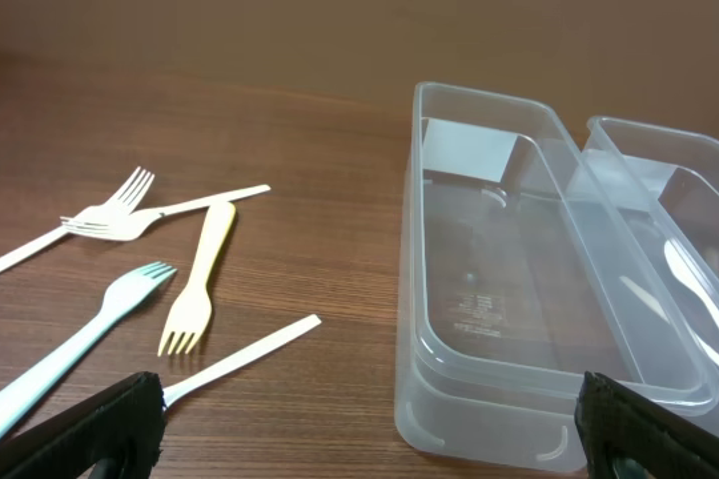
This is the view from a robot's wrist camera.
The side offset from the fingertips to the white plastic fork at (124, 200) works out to 20.6 cm left.
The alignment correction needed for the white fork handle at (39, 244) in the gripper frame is 24.2 cm left and 6.7 cm down.
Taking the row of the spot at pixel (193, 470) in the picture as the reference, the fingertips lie above it.
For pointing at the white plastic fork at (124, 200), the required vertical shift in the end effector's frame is down.
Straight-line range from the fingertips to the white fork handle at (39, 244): 32.6 cm.
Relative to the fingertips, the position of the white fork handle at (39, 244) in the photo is higher.
